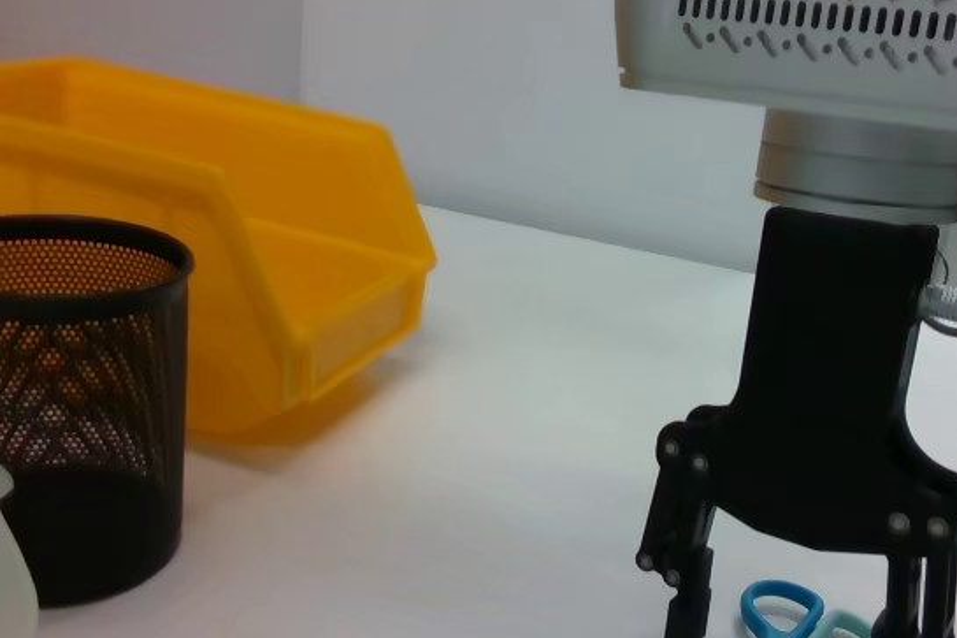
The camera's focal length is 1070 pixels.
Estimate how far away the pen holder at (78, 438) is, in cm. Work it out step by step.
True size ≈ 12.8 cm
Edge pixels: (96, 218), (96, 600)
Size in the image = 600 − 218 = 382 px
Distance from the camera = focal length × true size / size in the image = 1070 × 12.8 / 382 = 35.9 cm
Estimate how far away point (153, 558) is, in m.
0.363
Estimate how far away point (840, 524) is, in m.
0.289
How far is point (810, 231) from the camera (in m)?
0.266
